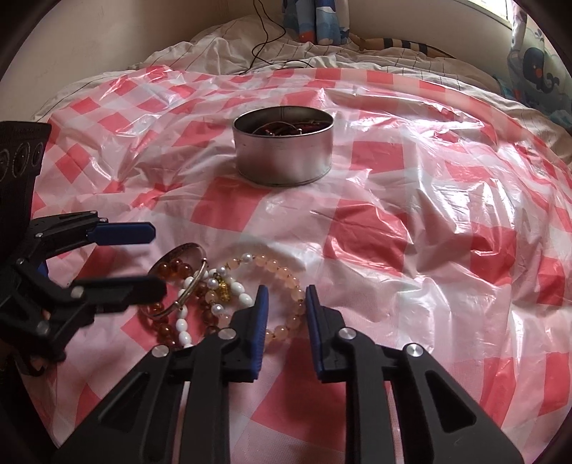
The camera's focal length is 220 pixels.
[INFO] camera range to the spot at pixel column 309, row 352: 0.106 m
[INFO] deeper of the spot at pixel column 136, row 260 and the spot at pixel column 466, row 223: the spot at pixel column 136, row 260
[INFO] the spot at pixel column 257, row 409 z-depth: 0.082 m
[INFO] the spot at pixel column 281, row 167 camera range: 0.179 m
